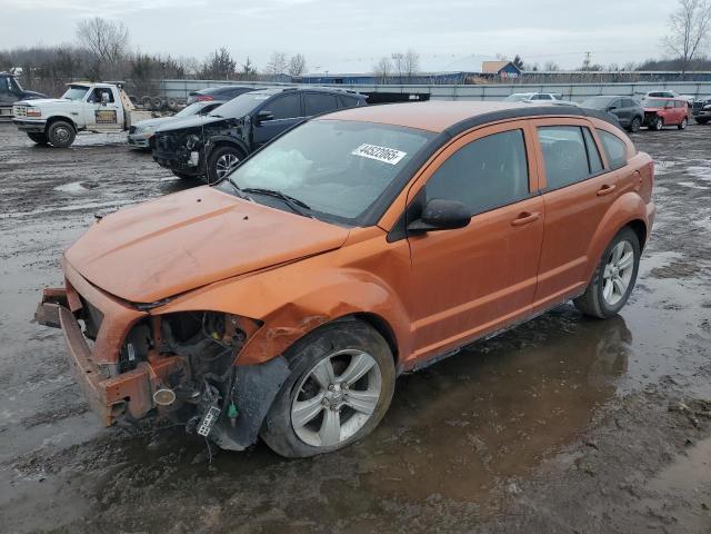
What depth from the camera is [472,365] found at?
164 inches

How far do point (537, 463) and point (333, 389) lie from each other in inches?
45.4

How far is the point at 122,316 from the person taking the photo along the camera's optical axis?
2602 mm

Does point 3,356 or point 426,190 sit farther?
point 3,356

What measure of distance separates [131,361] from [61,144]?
17463 millimetres

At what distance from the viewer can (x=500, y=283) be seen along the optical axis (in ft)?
12.4

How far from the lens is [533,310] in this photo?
13.5ft

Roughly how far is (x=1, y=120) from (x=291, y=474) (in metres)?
27.5

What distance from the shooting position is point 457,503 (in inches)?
110

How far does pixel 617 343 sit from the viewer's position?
15.0ft

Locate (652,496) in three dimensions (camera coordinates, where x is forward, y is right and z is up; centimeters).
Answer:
(286, 146, -113)

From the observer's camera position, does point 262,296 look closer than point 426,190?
Yes

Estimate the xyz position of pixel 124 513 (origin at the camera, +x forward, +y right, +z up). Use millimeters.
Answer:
(2705, -1072, -1144)

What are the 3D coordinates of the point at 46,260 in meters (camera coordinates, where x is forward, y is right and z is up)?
(6.61, -3.51, 0.07)

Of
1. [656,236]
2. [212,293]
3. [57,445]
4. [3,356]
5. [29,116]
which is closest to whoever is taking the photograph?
[212,293]

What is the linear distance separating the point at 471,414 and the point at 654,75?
70777 mm

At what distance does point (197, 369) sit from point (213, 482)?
0.58 m

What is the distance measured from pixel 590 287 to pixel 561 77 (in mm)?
60245

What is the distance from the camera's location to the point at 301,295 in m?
2.76

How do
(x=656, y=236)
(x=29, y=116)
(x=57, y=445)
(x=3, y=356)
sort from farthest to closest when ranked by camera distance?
(x=29, y=116) → (x=656, y=236) → (x=3, y=356) → (x=57, y=445)

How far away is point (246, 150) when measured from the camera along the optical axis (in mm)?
11086

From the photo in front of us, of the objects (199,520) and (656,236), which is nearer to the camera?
(199,520)

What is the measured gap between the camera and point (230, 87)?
1961 cm
